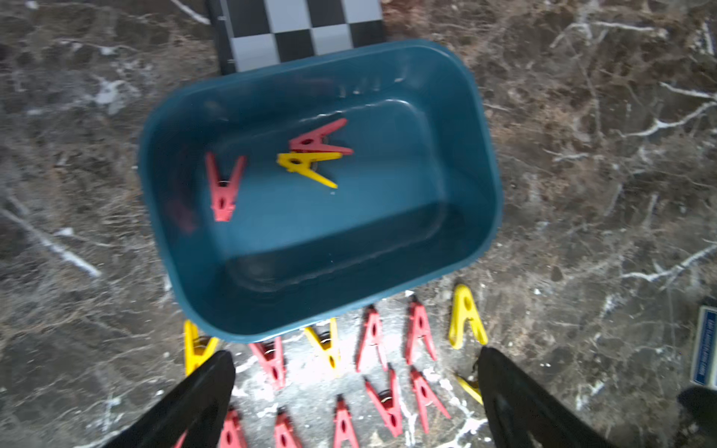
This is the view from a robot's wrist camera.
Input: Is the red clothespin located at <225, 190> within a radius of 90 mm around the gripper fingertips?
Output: no
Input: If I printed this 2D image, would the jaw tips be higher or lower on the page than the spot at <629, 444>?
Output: higher
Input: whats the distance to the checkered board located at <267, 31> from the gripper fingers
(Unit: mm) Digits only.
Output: 231
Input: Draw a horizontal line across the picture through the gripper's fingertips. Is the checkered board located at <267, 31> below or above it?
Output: above
